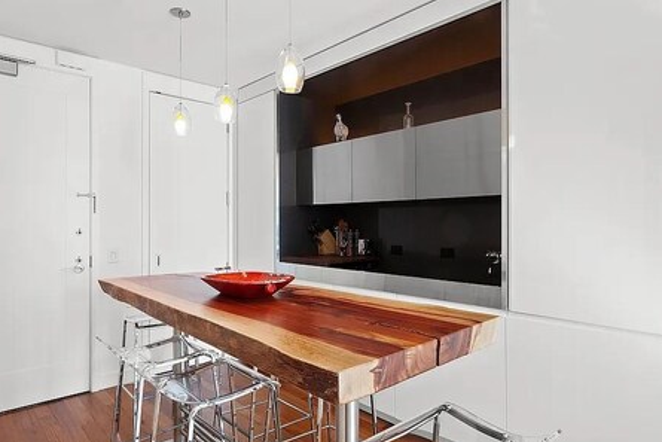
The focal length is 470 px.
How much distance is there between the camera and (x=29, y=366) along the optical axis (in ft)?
11.5

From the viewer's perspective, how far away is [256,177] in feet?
14.1

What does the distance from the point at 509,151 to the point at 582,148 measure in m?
0.38

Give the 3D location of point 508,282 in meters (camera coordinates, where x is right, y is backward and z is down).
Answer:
(0.90, -2.31, 0.31)

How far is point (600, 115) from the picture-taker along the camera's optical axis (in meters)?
1.95

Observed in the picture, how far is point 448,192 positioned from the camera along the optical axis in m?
2.87

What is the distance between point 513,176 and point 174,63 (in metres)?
2.89

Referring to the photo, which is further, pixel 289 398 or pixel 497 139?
pixel 289 398

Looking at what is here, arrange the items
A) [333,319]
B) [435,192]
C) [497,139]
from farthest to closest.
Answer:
[435,192] > [497,139] > [333,319]

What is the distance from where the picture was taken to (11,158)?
344 centimetres

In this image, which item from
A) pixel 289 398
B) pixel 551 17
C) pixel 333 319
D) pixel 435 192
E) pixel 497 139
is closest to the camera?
pixel 333 319

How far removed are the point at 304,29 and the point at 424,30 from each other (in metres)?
0.87

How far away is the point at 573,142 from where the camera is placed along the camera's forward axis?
6.69 feet

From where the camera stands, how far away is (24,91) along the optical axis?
349 cm

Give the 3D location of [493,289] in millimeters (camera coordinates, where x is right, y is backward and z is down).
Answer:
(860, -2422, 361)

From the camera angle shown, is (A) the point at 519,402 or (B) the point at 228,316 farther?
(A) the point at 519,402

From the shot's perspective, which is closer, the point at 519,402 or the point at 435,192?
the point at 519,402

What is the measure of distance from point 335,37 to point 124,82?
5.98 feet

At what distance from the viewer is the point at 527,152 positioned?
2227 millimetres

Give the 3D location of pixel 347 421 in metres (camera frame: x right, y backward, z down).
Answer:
(0.05, -1.40, 0.60)

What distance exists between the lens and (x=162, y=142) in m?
4.20

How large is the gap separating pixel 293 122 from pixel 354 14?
1355 millimetres

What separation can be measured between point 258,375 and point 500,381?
1231mm
